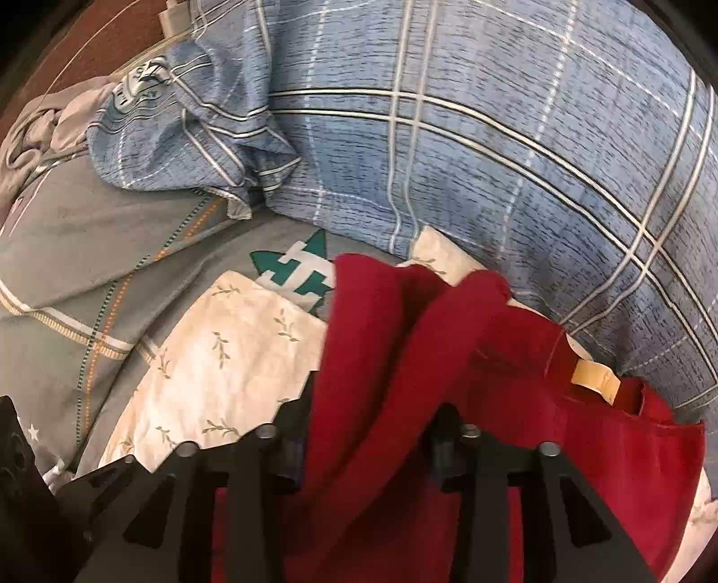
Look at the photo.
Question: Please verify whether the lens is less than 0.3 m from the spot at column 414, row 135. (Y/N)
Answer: Y.

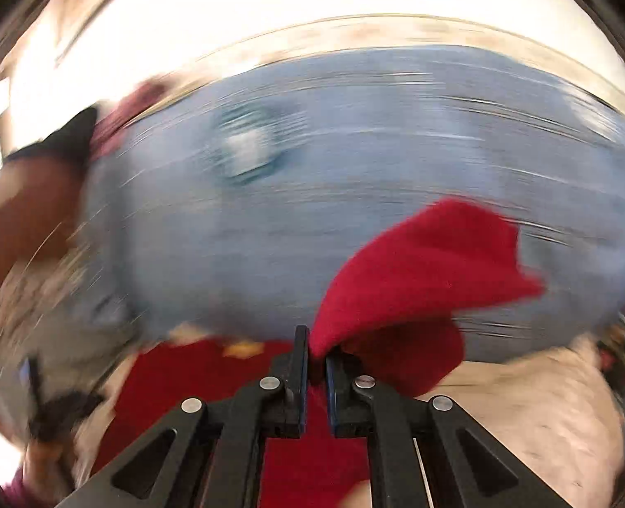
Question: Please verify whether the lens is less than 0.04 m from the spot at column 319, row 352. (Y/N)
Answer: N.

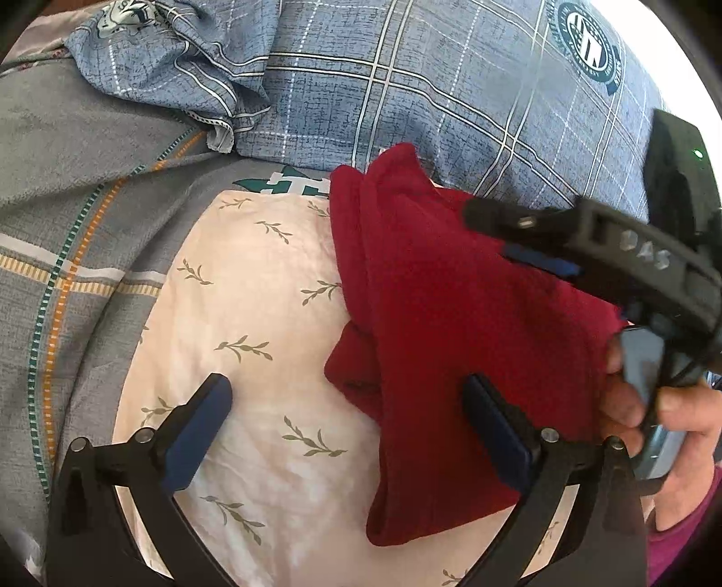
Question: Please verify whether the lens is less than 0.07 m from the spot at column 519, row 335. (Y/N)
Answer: N.

